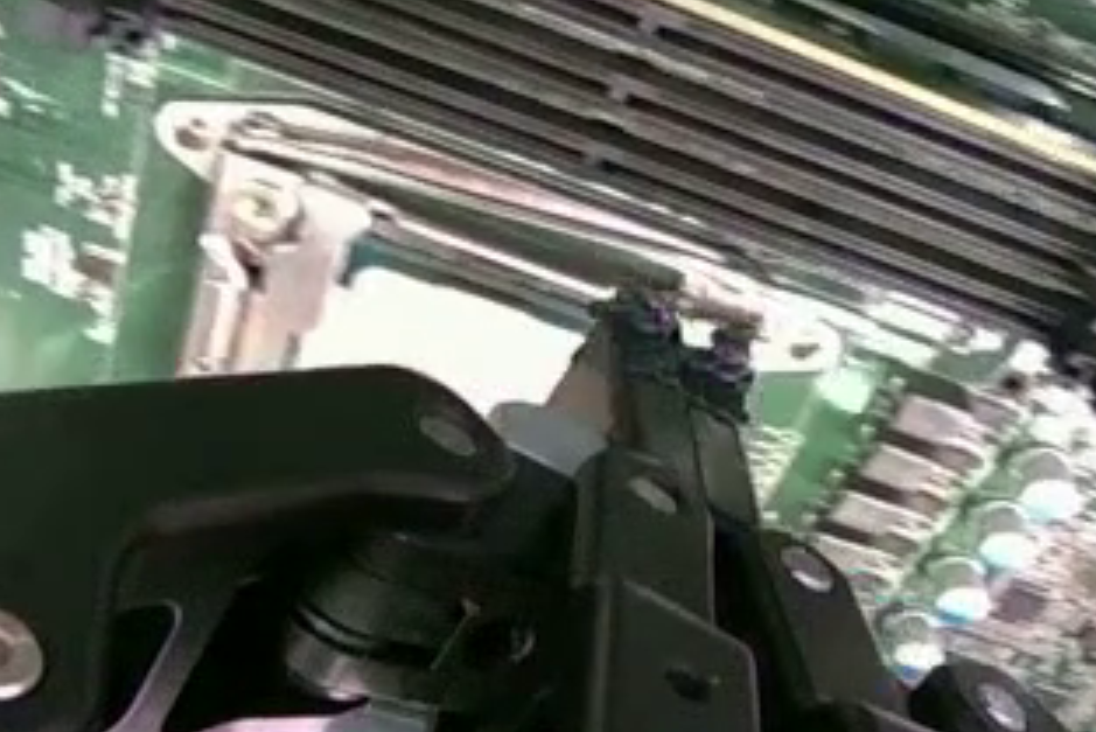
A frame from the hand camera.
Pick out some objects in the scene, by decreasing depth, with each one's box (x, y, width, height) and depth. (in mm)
- cylindrical capacitor: [879, 606, 66, 73], 238 mm
- cylindrical capacitor: [924, 557, 67, 70], 229 mm
- cylindrical capacitor: [973, 501, 67, 73], 220 mm
- cylindrical capacitor: [1012, 448, 70, 77], 212 mm

